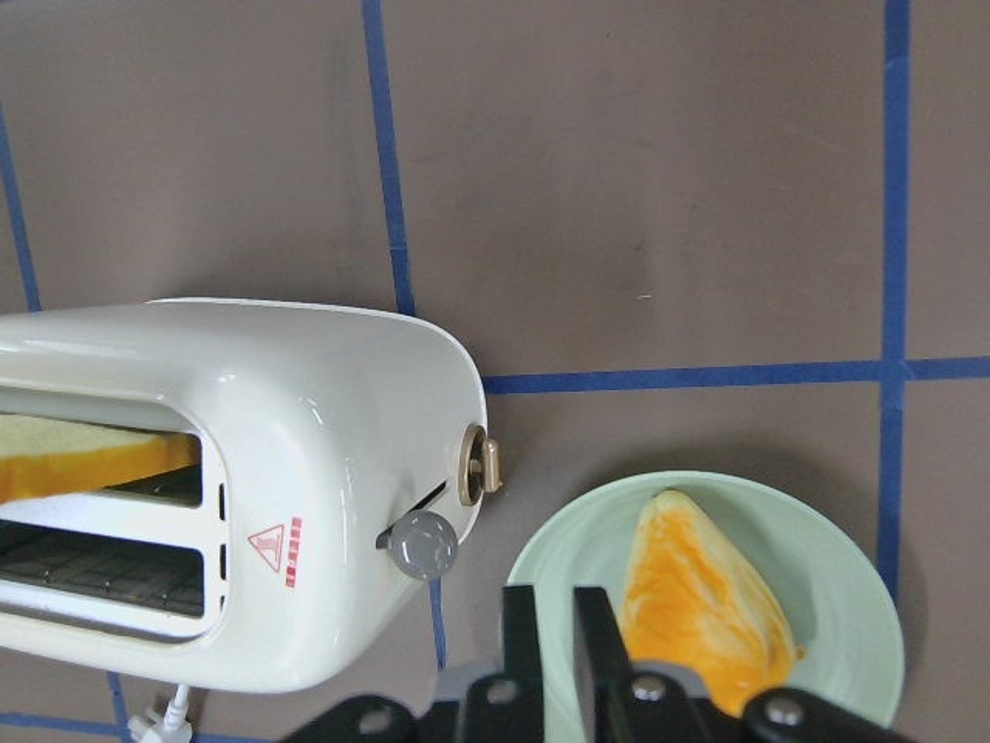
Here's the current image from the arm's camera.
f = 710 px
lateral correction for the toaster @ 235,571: left
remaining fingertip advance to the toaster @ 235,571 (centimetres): 10.9
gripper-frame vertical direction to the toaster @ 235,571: down
